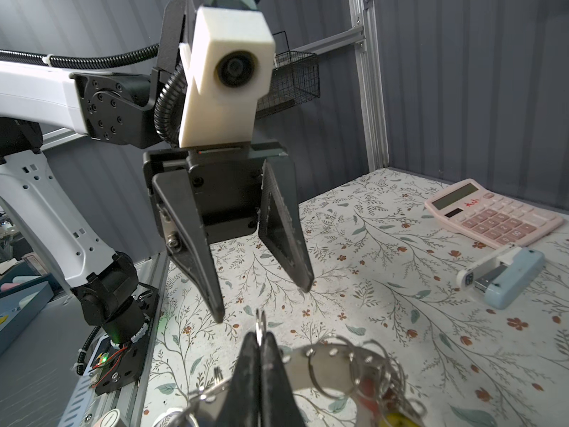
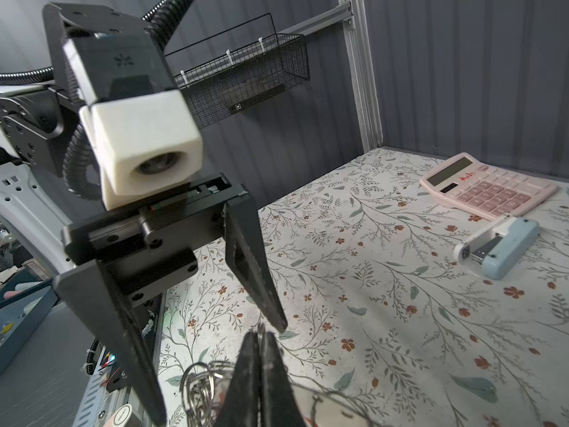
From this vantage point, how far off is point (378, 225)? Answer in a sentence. Point (378, 225) is at a depth of 19.2 inches.
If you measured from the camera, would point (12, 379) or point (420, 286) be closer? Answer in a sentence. Of point (12, 379) and point (420, 286), nearest the camera position is point (420, 286).
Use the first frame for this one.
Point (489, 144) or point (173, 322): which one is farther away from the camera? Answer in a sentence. Between point (489, 144) and point (173, 322), the greater distance from the camera belongs to point (489, 144).
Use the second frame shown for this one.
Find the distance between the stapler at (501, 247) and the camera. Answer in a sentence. The range from the camera to the stapler at (501, 247) is 13.0 inches.
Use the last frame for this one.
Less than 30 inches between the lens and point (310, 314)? Yes
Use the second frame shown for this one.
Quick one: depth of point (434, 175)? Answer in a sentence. Along the camera's viewing axis, point (434, 175) is 19.2 inches out.
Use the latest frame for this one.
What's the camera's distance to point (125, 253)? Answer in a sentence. Relative to the camera, point (125, 253) sits at a depth of 5.3 inches.
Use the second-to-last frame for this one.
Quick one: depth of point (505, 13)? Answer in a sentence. Along the camera's viewing axis, point (505, 13) is 17.3 inches out.
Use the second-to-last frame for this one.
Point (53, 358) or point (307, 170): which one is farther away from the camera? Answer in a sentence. Between point (53, 358) and point (307, 170), the object deeper in the scene is point (307, 170).
